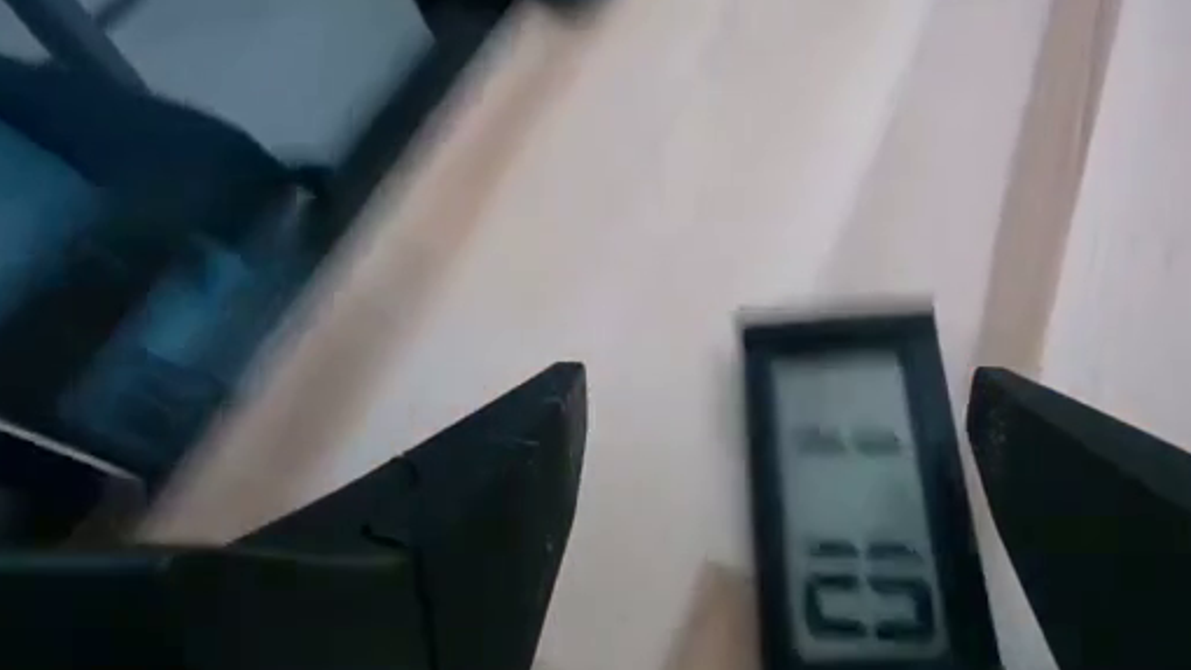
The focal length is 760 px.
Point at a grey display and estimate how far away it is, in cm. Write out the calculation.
Position in the image: (860, 559)
Edges: (785, 516), (924, 499)
Apparent span = sqrt((924 - 785)**2 + (516 - 499)**2) = 140 px
Actual span ~ 2.2 cm
Distance = focal length * actual span / apparent span = 760 * 2.2 / 140 = 11.9 cm
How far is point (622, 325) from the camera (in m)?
0.15
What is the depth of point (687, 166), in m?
0.17
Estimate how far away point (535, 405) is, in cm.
9.0
